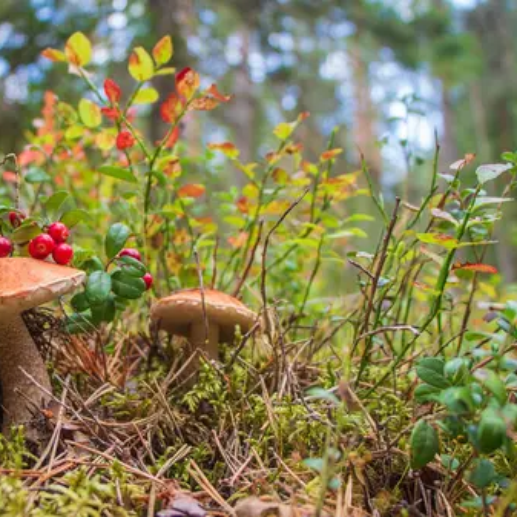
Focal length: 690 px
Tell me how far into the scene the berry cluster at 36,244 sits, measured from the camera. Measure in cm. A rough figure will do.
It's roughly 29 cm from the lens.
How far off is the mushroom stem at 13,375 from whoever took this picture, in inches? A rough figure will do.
Roughly 12 in from the viewpoint.
